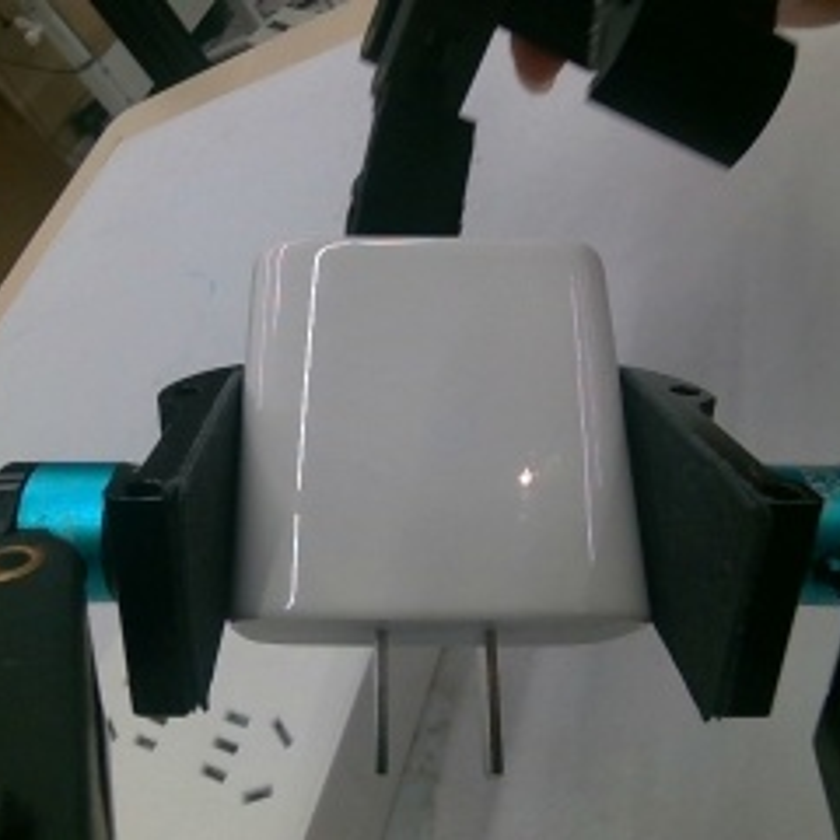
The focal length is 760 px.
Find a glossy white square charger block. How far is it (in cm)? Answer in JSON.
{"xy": [439, 526], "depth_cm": 8.5}
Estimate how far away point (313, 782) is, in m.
0.163
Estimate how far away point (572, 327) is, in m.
0.094
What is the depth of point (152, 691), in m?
0.077
